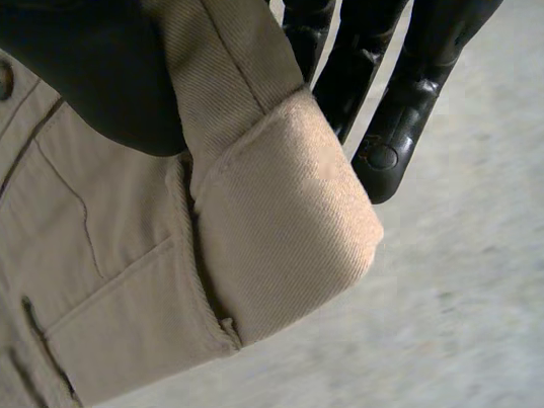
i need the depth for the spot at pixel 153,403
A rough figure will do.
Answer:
51 centimeters.
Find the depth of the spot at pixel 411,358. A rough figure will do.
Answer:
63 centimeters.
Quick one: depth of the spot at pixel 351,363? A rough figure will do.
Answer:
60 centimeters.
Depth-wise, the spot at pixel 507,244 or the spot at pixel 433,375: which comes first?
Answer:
The spot at pixel 433,375.
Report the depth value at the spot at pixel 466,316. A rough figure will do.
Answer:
68 centimeters.
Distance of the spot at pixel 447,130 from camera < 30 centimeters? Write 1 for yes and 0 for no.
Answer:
0
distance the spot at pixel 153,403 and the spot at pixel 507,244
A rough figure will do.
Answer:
64 centimeters.
